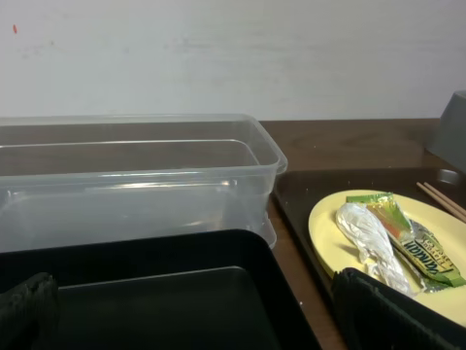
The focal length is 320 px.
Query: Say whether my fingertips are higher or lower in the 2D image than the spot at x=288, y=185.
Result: lower
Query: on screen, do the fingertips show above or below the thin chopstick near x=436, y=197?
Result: below
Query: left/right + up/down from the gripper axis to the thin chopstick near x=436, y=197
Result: right 32cm, down 13cm
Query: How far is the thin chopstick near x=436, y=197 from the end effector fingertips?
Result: 44cm
